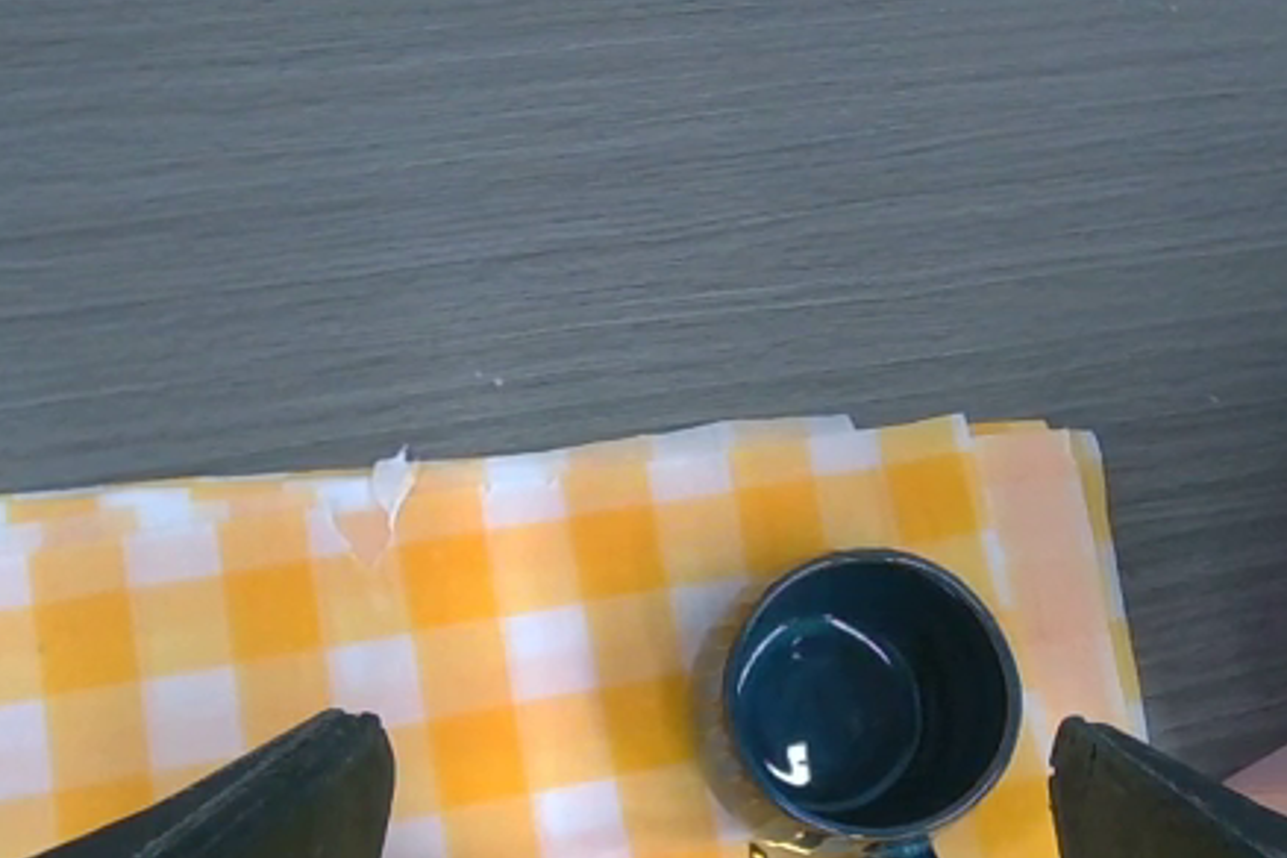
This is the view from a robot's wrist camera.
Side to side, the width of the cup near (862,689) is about 3.0 inches.
